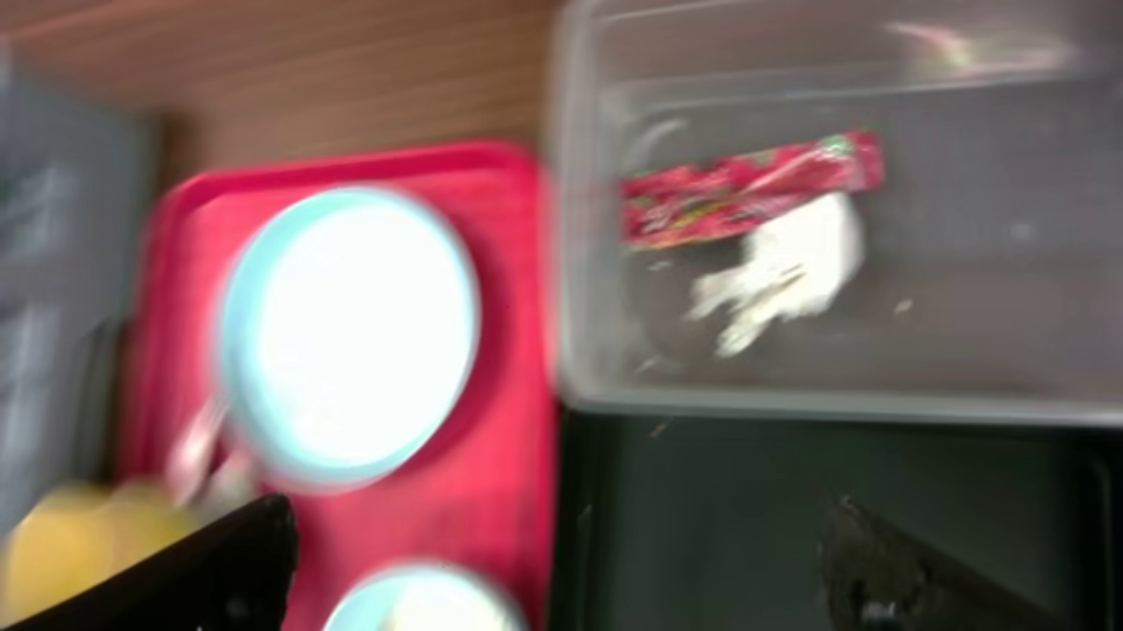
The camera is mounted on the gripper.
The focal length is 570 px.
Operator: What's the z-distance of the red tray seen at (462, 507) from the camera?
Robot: 33.8 cm
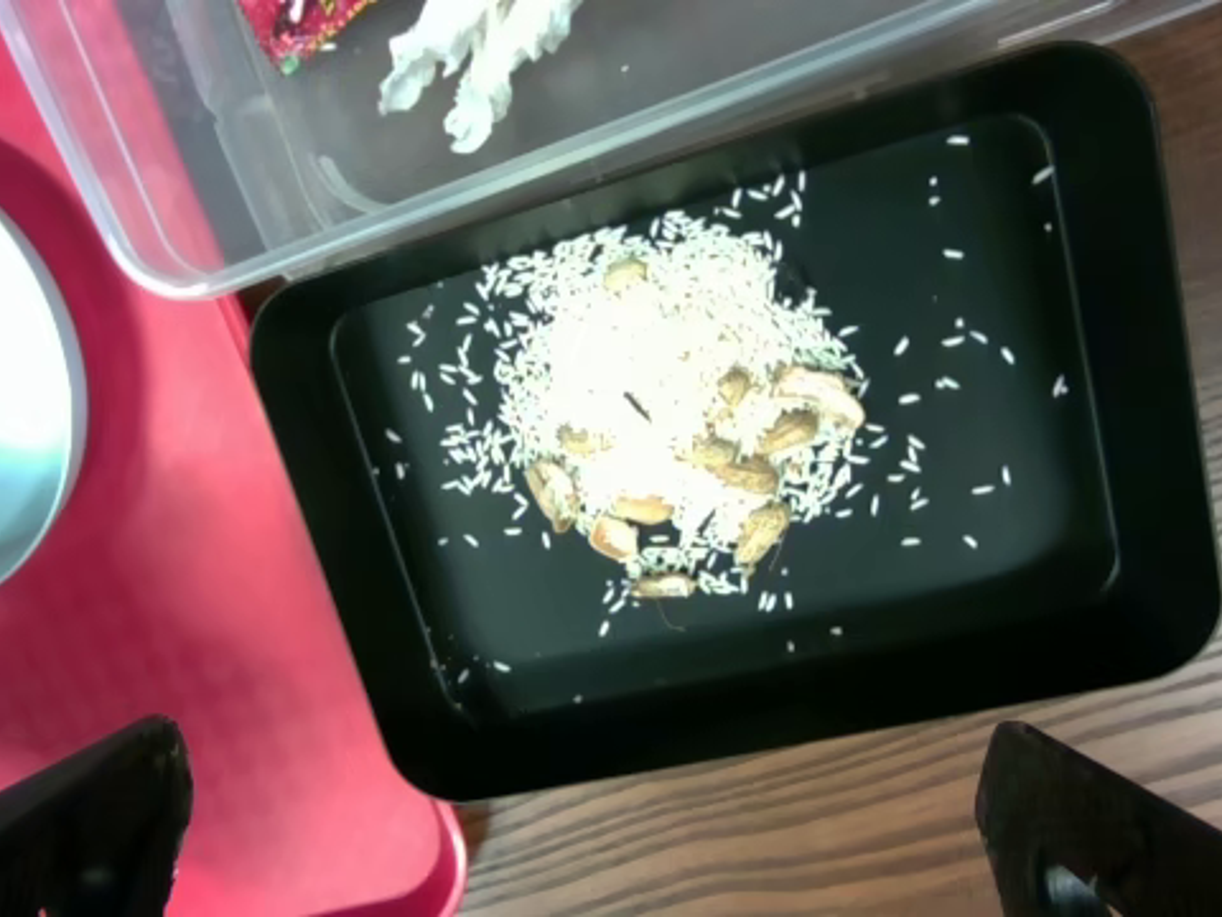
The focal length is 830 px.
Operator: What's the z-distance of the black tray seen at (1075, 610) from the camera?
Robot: 28.0 cm
